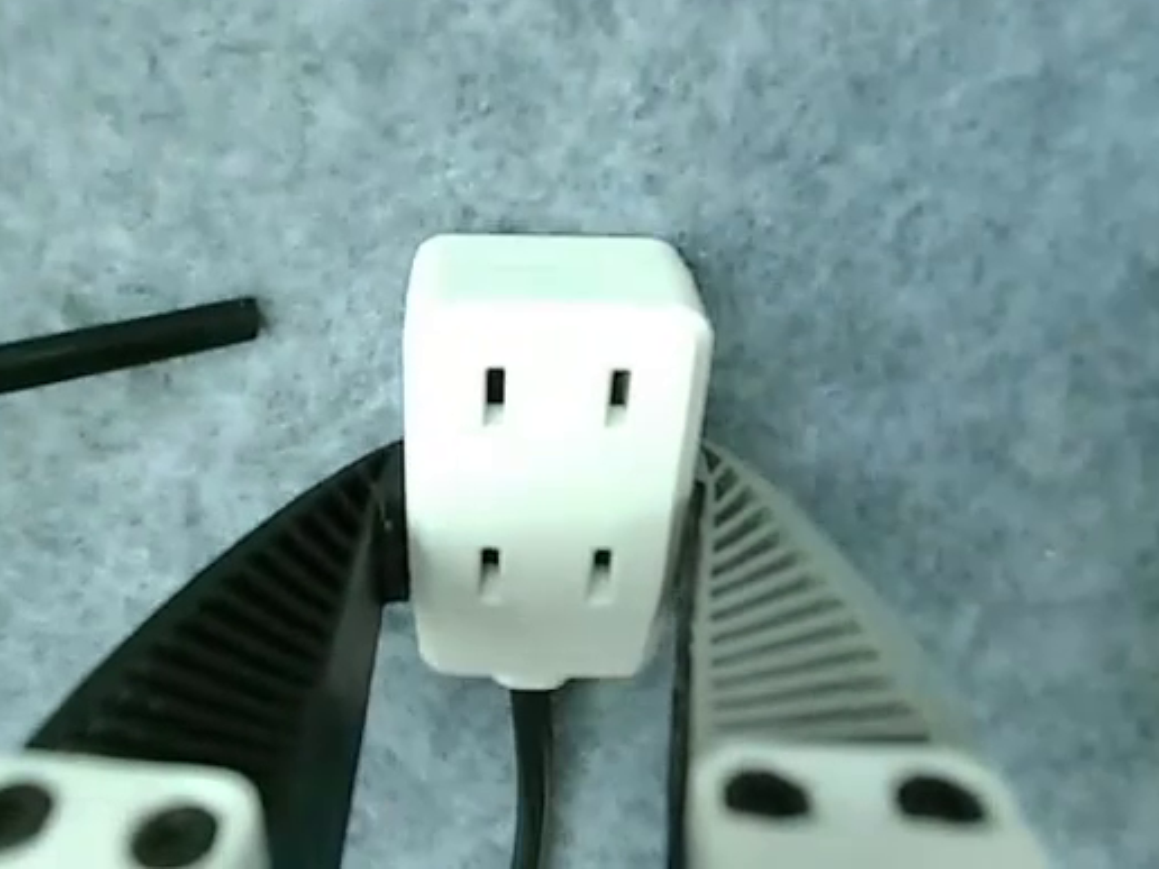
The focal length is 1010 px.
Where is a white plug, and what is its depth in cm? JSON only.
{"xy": [553, 351], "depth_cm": 9.3}
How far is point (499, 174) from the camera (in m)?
0.107
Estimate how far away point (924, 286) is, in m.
0.112
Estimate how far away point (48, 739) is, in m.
0.080
